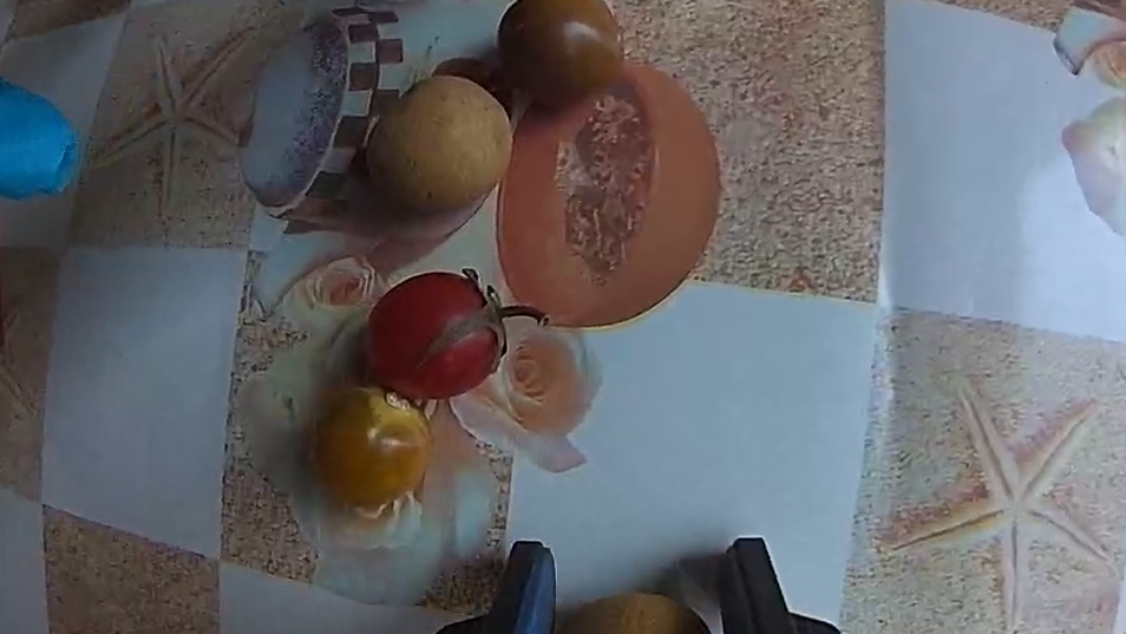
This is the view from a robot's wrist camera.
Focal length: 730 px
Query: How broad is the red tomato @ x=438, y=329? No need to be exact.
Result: Roughly 2 cm.
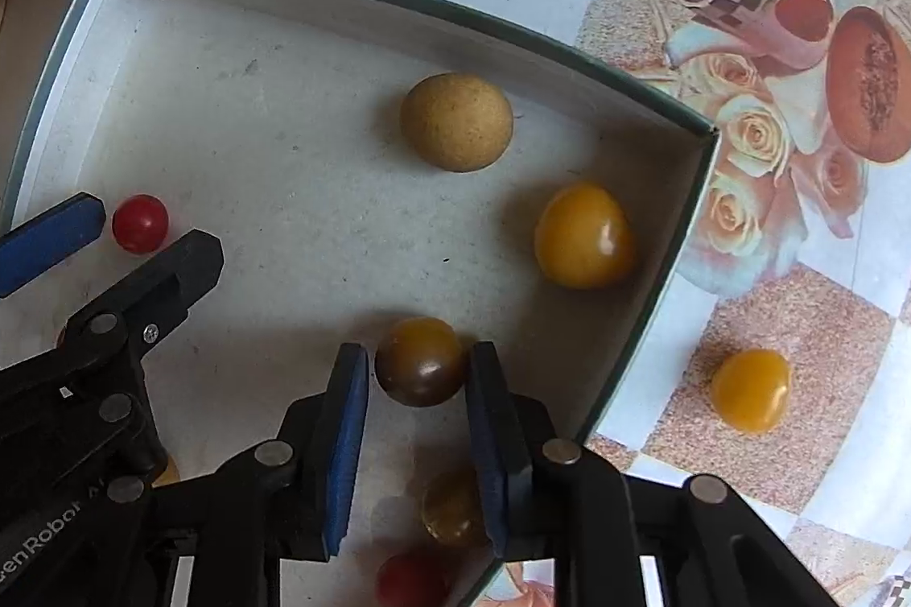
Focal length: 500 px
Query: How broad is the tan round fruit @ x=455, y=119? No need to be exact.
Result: Roughly 3 cm.
